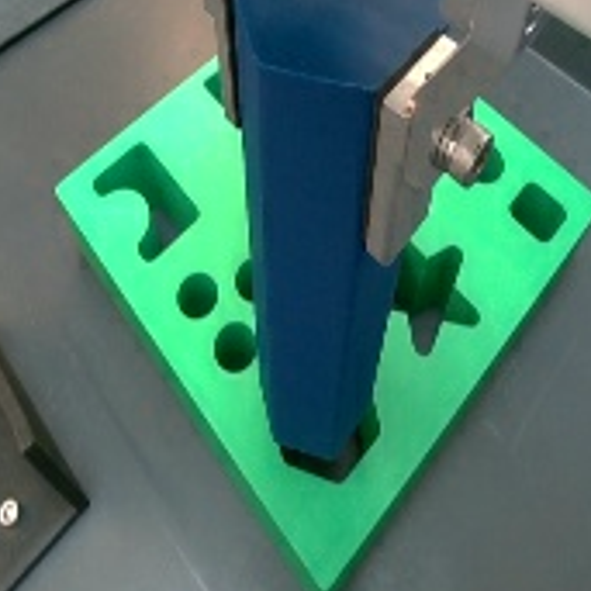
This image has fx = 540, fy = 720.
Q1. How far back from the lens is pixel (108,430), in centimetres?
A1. That's 31.0cm.

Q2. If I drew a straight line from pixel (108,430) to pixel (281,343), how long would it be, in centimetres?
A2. The distance is about 17.9cm.

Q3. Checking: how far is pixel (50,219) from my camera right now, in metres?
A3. Estimated at 0.369m.

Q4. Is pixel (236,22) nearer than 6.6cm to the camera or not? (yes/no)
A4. no

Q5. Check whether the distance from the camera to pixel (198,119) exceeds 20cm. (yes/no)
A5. yes

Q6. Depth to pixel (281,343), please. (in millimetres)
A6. 172mm or so.

